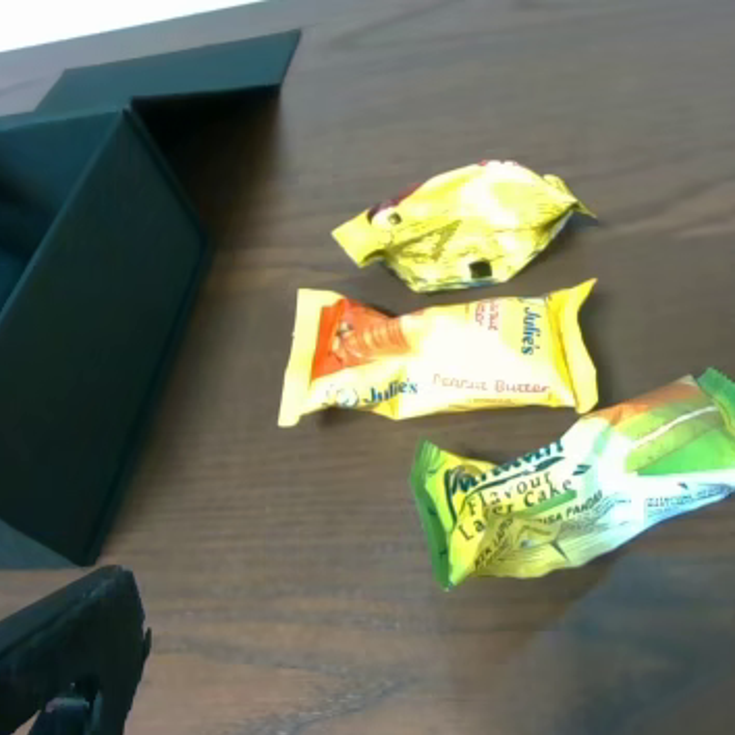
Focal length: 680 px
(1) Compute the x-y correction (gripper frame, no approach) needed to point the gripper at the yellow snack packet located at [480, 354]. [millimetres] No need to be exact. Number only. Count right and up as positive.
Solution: 7, -28
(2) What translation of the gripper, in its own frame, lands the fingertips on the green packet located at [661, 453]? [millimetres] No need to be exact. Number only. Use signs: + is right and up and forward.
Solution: 62, -39, 108
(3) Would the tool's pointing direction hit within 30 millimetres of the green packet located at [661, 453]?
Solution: nope
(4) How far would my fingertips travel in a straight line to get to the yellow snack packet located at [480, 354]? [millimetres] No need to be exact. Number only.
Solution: 163
